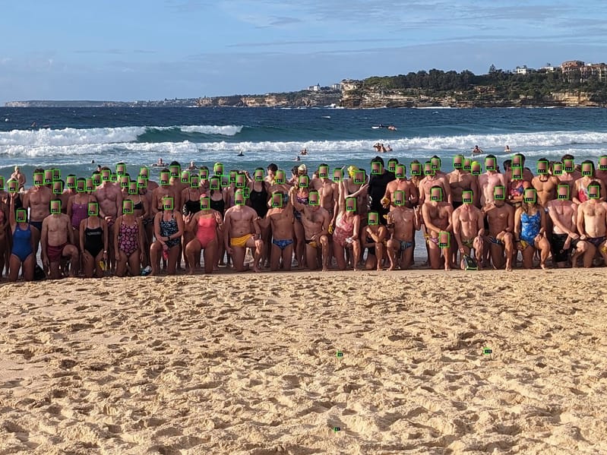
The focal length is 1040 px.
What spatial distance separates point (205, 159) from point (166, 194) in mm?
19220

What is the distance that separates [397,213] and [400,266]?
20.9 inches

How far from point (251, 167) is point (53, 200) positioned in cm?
1695

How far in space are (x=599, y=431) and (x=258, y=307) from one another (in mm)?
3445

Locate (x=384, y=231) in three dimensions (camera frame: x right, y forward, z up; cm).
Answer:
(77, 1007, -4)

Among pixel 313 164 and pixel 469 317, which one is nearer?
pixel 469 317

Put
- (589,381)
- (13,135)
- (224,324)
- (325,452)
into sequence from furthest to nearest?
1. (13,135)
2. (224,324)
3. (589,381)
4. (325,452)

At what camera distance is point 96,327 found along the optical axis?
7100mm

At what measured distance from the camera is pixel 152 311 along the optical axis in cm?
763

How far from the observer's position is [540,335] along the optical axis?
669 centimetres

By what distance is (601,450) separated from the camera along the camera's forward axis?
452cm

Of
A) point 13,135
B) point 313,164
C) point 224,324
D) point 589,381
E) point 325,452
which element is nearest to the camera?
point 325,452

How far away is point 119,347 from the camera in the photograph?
6.49m

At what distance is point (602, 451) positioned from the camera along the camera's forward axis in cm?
450

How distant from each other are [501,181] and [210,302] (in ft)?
13.5

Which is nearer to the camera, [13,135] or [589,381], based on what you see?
[589,381]

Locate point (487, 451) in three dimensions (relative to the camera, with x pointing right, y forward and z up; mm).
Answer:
(789, 4519, -966)

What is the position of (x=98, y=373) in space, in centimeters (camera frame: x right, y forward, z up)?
(-118, 588, -84)

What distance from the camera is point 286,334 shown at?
6.82m

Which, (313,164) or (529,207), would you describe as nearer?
(529,207)

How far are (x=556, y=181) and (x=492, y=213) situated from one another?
1153mm

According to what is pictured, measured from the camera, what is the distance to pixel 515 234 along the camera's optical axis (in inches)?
398

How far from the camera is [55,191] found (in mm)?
10185
